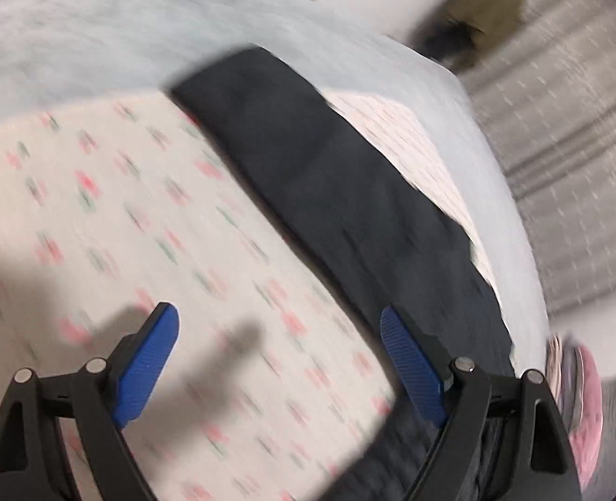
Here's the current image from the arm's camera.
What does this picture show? A gripper with two blue-padded fingers is above a pale floral cloth with a long piece of black fabric lying on it.
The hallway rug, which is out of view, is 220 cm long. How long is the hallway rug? The hallway rug is 220 cm long.
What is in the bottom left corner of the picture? A black gripper finger with a blue pad
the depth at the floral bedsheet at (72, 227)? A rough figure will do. 4 inches.
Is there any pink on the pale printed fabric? Yes, the pale fabric has pink marks in its print.
